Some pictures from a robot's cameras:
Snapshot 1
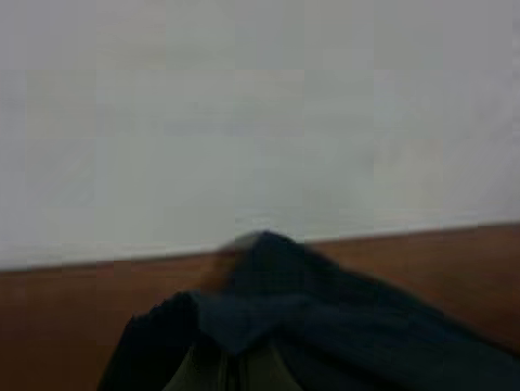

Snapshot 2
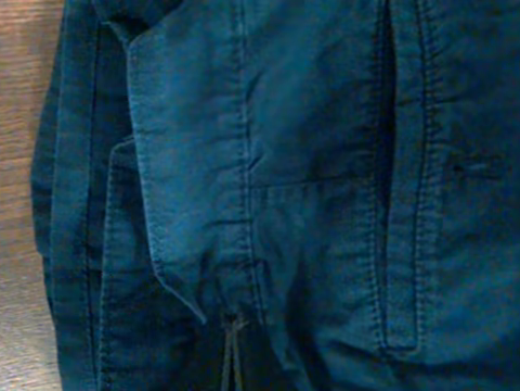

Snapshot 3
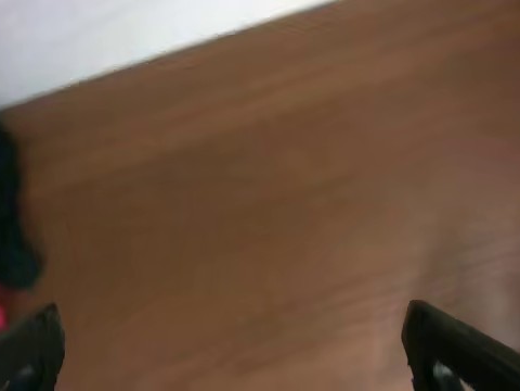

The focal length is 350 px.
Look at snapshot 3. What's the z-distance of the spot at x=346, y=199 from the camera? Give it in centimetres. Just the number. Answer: 42.7
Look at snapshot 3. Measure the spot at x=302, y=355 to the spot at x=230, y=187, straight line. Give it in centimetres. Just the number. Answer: 20.4
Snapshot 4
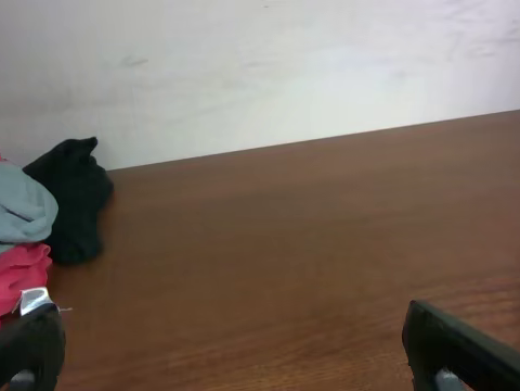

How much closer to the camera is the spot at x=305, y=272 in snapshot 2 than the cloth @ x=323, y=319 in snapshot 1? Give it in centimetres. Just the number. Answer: 13.7
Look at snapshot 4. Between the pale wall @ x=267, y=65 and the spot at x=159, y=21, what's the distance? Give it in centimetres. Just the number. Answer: 18.0
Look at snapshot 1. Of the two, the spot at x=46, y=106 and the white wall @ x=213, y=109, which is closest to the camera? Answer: spot at x=46, y=106
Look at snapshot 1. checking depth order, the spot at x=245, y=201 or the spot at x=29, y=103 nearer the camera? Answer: spot at x=29, y=103
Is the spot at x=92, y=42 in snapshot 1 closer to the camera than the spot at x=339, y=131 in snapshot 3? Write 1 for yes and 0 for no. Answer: 1
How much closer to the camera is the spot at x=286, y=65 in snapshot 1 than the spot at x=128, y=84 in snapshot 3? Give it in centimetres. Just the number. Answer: 25.3
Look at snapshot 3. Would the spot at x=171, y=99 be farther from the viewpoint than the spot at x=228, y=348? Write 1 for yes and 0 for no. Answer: 1
